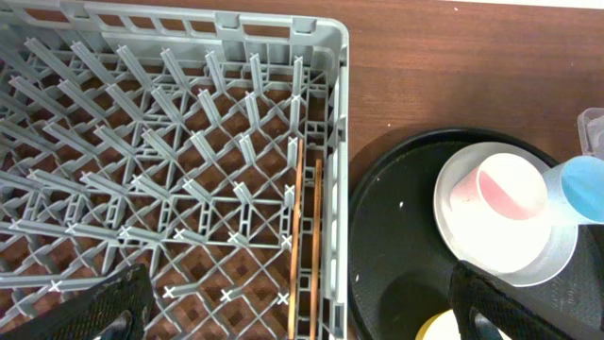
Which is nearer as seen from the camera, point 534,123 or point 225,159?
point 225,159

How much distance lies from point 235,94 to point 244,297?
0.895ft

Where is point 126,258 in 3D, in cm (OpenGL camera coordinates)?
(-20.7, -10.3, -35.9)

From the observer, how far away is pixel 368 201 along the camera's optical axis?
1.341 feet

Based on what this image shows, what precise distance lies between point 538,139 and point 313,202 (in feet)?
1.17

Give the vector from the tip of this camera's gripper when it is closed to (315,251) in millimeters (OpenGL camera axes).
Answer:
(17, -64, -274)

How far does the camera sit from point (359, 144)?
43.8 cm

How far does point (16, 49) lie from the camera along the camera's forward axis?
0.41 metres

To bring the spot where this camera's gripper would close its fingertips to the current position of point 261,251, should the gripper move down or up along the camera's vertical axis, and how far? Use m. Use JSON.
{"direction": "down", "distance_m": 0.066}

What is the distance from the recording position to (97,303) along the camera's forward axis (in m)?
0.07

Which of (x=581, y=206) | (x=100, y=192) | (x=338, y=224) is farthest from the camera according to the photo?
(x=100, y=192)

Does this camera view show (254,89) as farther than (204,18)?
Yes

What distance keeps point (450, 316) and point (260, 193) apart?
26.0 centimetres

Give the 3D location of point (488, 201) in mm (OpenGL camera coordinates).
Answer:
(201, -34, -328)

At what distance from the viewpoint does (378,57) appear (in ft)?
1.60

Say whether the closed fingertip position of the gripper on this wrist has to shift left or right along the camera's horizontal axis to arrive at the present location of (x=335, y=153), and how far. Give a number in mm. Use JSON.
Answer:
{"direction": "right", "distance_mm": 38}

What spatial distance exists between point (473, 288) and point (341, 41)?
0.35 m

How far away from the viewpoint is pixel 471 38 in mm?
511

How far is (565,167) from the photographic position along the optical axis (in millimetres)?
336

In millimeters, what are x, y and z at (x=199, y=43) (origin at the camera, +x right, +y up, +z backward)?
(-141, 174, -419)

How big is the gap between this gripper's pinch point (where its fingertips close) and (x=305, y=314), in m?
0.29

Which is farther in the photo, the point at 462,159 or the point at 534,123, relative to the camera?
the point at 534,123

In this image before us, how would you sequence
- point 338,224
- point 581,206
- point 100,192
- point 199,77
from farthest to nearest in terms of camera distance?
1. point 199,77
2. point 100,192
3. point 581,206
4. point 338,224

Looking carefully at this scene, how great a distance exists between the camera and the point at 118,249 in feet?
1.21

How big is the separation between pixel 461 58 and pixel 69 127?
59.5 cm

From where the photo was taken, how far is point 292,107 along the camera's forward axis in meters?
0.40

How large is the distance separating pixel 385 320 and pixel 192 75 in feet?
1.39
